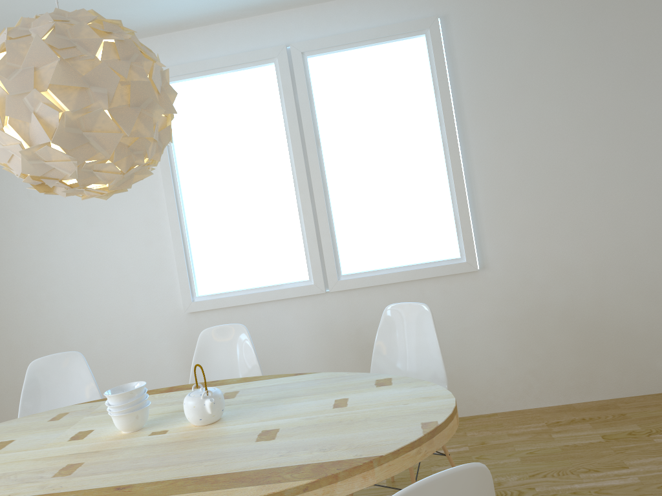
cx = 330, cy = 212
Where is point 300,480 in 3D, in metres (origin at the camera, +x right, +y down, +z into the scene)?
(-0.08, 0.71, 1.51)

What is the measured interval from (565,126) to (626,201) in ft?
1.91

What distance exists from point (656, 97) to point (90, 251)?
368 centimetres

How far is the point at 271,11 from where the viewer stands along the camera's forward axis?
11.8ft

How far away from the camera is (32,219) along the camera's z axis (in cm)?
382

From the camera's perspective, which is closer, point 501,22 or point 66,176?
point 66,176

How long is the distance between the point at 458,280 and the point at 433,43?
147 centimetres

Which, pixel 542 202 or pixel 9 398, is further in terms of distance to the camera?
pixel 9 398

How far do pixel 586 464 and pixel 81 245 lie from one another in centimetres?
323

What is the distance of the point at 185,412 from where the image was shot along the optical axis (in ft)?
6.72

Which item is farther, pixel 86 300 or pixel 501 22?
pixel 86 300

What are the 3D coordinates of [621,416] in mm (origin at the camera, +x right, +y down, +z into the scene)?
(1636, 1155, 3221)

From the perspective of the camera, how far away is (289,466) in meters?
1.61

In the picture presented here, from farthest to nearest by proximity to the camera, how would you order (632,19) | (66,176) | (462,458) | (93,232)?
(93,232)
(632,19)
(462,458)
(66,176)

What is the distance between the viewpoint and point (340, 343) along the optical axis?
364cm

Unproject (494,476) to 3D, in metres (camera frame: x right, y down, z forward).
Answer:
(0.80, 1.29, 2.79)

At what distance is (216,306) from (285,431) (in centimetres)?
189

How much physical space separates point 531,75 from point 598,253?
1158 mm

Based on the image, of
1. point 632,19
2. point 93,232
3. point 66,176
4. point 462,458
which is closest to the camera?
point 66,176

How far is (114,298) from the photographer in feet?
12.4

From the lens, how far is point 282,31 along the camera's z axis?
362cm

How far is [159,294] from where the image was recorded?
12.3 feet

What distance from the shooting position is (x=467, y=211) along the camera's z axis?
3495 millimetres
